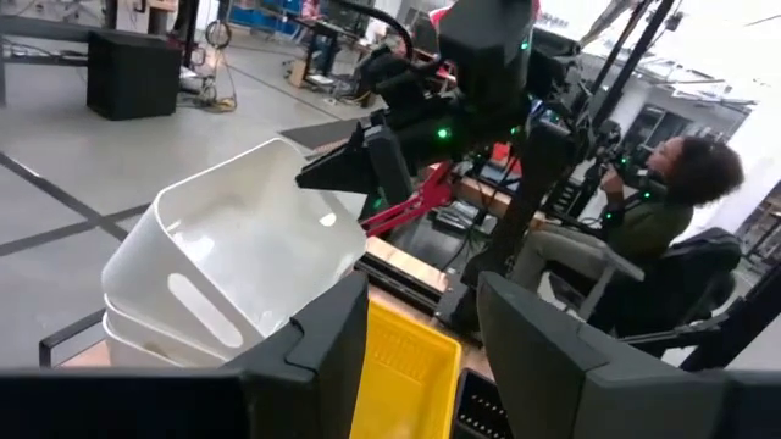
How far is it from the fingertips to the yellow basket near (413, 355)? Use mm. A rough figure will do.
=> 317 mm.
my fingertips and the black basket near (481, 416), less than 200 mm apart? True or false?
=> False.
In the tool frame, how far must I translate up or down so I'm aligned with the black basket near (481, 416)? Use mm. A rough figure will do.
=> Down: 262 mm.
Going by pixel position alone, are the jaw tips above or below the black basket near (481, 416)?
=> Above.
